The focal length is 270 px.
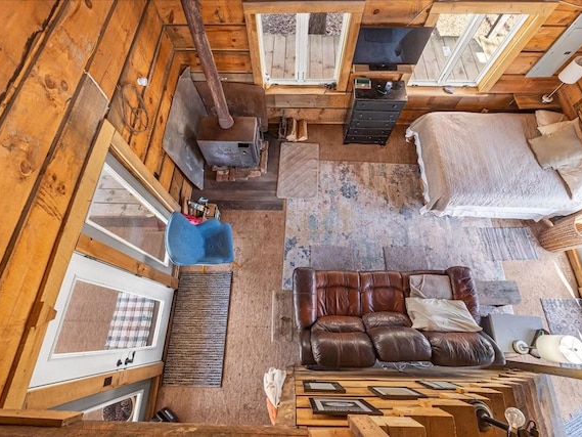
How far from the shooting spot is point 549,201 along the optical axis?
9.38ft

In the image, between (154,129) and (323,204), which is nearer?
(154,129)

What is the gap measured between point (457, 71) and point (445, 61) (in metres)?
0.28

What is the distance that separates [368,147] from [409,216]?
1.15 metres

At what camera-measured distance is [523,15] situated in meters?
2.68

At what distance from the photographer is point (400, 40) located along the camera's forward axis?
283cm

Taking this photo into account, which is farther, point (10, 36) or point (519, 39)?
point (519, 39)

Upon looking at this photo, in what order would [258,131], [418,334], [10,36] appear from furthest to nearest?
1. [258,131]
2. [418,334]
3. [10,36]

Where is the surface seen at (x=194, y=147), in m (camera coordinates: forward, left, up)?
(3.32, 1.18, 0.87)

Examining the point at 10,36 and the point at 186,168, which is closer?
the point at 10,36

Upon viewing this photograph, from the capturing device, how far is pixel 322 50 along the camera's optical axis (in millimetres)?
3441

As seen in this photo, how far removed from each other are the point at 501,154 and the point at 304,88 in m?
2.41

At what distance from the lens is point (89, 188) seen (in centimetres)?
173

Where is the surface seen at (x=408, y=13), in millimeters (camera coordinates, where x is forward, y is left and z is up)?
(2619, -1144, 1994)

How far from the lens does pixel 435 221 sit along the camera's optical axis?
3383 millimetres

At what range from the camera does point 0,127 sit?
1.26 metres

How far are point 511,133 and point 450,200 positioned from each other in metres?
1.28

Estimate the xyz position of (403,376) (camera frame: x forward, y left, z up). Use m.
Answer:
(2.13, -0.89, -1.25)

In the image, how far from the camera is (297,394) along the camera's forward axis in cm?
159

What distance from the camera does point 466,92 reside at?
3.41 meters

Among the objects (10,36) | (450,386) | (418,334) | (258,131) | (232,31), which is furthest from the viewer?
(258,131)

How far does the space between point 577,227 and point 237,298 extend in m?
3.68

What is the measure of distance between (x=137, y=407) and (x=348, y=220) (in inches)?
112
